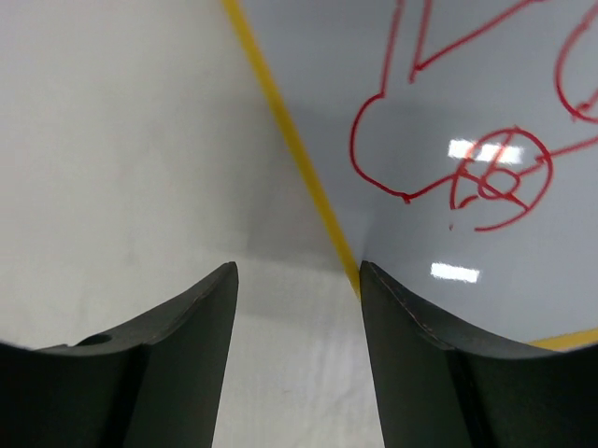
Question: What's the left-right separation from the fingertips to the whiteboard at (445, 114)?
[a] right 52 millimeters [b] left 52 millimeters
Answer: [a]

Question: tcp to the whiteboard along the approach axis, how far
Roughly is fine.
Answer: 31 millimeters

